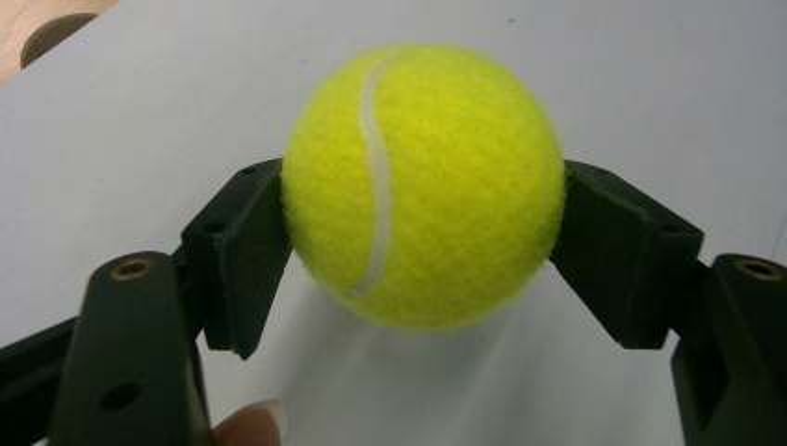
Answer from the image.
To fit around the yellow-green tennis ball near (422, 171), the fingers should spread 6.7 cm.
